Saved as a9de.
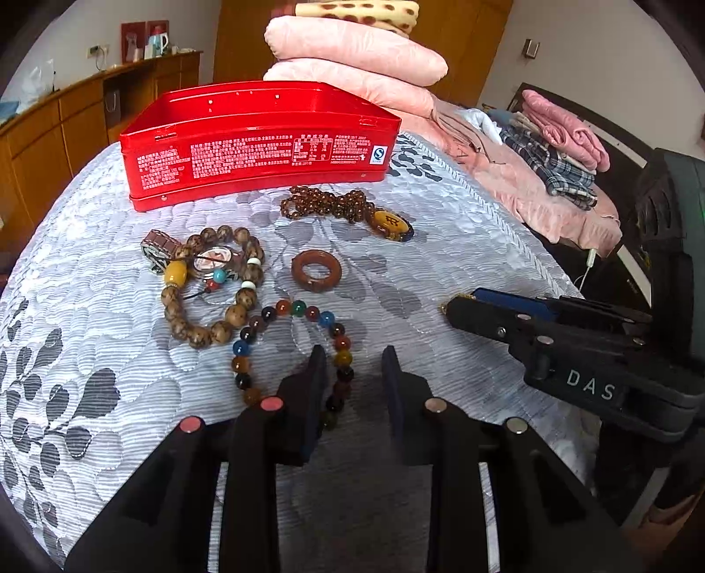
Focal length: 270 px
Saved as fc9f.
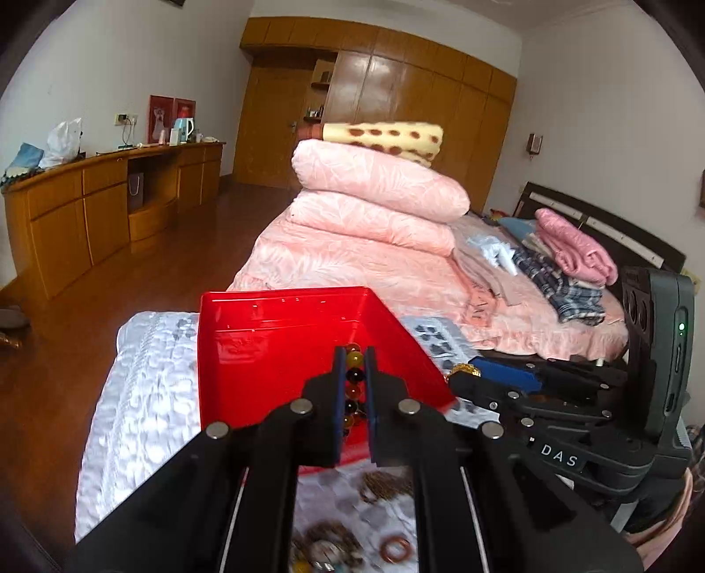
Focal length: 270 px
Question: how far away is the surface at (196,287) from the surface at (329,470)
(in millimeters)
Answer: 1305

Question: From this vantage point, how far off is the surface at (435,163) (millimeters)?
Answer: 3035

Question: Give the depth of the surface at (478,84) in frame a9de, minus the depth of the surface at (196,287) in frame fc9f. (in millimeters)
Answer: 1183

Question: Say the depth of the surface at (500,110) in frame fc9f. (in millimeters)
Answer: 2600

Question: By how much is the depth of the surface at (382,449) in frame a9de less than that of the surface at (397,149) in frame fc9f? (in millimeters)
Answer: 767

